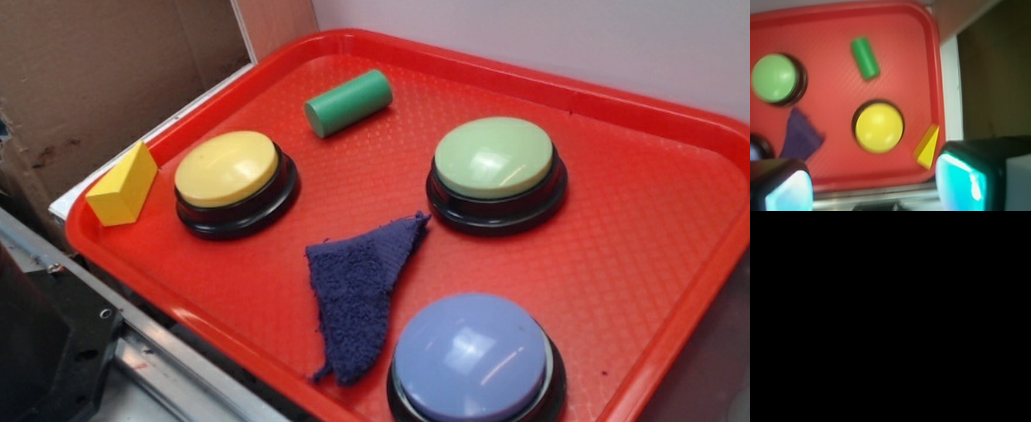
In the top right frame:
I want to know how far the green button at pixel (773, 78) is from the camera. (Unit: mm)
Roughly 230 millimetres
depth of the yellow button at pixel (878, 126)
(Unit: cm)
Roughly 25.0 centimetres
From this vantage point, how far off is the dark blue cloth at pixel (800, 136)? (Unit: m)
Roughly 0.256 metres
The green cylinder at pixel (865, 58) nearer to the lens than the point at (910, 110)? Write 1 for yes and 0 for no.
1
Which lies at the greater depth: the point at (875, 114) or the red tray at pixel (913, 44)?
The red tray at pixel (913, 44)
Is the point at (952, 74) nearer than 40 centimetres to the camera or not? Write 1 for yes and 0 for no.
1
